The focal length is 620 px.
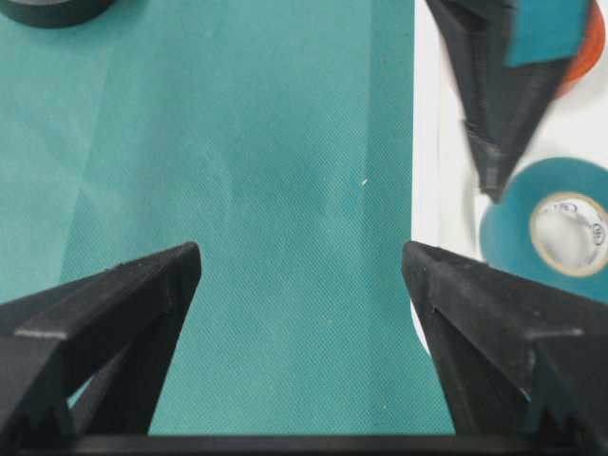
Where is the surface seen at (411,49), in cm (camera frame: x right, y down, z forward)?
(5.8, -9.6, 31.7)

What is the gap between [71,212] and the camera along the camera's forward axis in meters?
0.271

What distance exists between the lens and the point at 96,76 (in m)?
0.292

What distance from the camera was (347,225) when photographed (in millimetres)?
284

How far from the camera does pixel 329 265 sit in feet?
0.911

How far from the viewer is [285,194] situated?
286mm

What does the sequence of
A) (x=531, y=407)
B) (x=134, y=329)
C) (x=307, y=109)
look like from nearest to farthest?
(x=531, y=407), (x=134, y=329), (x=307, y=109)

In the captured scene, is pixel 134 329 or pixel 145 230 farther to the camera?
pixel 145 230

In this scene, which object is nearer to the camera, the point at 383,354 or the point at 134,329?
the point at 134,329

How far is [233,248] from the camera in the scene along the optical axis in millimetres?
275

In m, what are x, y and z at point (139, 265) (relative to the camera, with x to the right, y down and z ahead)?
(-0.034, 0.006, 0.129)

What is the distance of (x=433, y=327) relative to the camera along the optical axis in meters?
0.133

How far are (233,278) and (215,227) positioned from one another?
25 millimetres

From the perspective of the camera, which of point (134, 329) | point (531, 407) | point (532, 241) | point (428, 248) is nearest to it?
point (531, 407)

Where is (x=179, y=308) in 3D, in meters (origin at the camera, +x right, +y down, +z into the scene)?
(-0.028, 0.016, 0.142)

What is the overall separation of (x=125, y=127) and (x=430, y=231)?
0.147 metres

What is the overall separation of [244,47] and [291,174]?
0.232 ft

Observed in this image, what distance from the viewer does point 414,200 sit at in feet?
0.815

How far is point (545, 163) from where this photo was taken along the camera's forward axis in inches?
11.03

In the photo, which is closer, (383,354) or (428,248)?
(428,248)

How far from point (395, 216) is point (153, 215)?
0.111 metres

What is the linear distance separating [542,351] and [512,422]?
0.118ft
